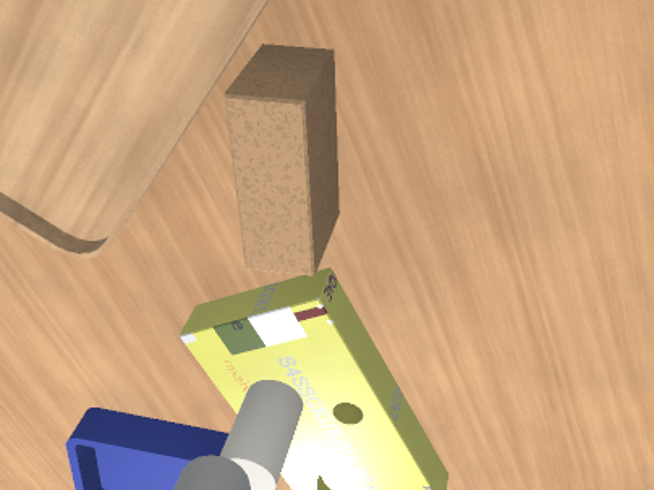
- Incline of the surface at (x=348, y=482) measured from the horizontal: 0°
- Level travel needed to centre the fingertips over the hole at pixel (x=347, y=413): 14.4 cm
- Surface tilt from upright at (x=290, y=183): 90°
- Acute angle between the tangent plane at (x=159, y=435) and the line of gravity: 0°
